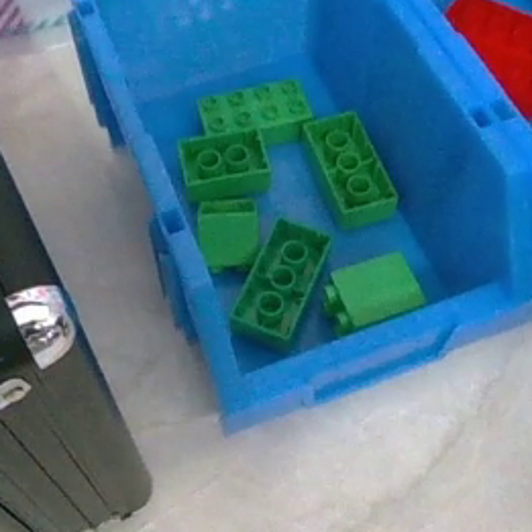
A gripper sweeps horizontally across the image from the right edge to the left edge. Which does it pass first, the green lego at (286,270) or the green brick at (378,290)?
A: the green brick
B: the green lego
A
Which arrow key, left or right, moves a cursor on this image from the green brick at (378,290) toward the green lego at (286,270)?
A: right
B: left
B
